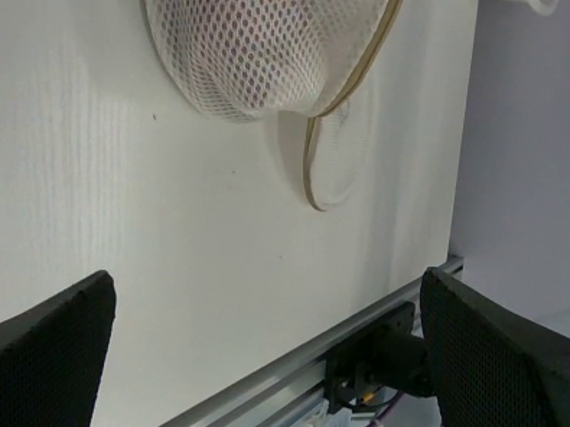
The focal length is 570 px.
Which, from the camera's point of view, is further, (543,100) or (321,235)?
(543,100)

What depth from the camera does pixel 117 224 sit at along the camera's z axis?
0.32 meters

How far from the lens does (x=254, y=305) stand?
1.466ft

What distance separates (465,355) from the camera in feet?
0.37

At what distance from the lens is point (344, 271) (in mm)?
562

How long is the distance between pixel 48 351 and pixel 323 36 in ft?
0.74

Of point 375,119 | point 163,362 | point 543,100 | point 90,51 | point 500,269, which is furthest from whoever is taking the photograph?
point 500,269

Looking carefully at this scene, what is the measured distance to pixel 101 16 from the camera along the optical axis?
286 mm

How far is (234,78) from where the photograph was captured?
28.5 cm

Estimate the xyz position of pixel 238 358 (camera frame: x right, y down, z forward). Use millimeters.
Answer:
(-36, 113, 441)

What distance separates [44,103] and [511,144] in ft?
2.32

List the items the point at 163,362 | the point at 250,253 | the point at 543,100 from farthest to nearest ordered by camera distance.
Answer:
the point at 543,100 → the point at 250,253 → the point at 163,362

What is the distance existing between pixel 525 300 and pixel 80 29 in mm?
758

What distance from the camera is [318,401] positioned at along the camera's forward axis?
0.56 metres

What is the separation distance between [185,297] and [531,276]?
0.62 m

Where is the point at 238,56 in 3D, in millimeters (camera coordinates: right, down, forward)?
(-23, -77, 277)

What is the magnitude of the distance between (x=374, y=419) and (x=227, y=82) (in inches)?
19.96

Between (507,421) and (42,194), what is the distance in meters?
0.24

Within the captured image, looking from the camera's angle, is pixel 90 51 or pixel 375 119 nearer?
pixel 90 51

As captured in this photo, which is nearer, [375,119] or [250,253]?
[250,253]

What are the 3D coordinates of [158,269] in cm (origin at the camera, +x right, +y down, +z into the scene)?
(-7.9, 3.5, 35.2)

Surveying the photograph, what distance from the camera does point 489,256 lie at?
2.828 feet

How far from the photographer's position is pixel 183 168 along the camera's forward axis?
0.35 meters
